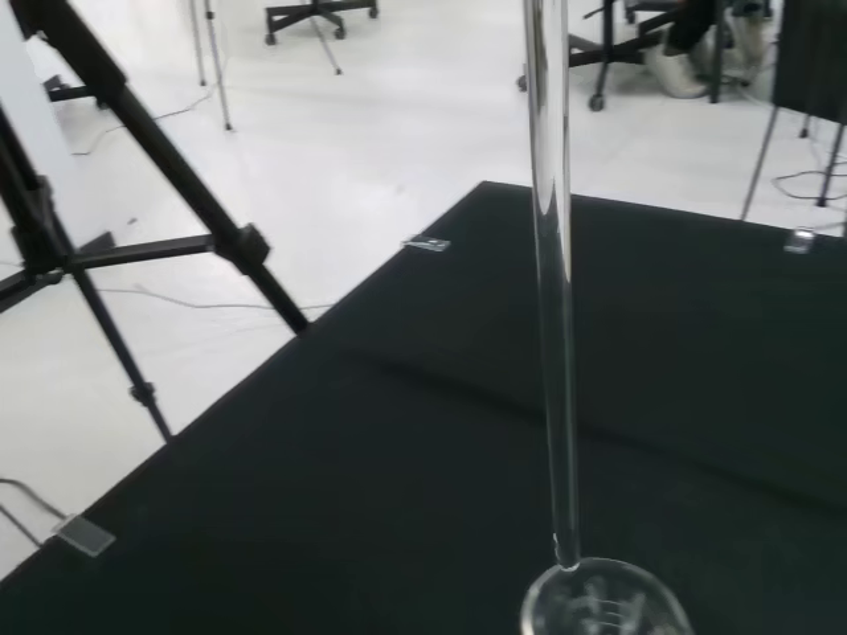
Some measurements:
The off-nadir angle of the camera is 55 deg.
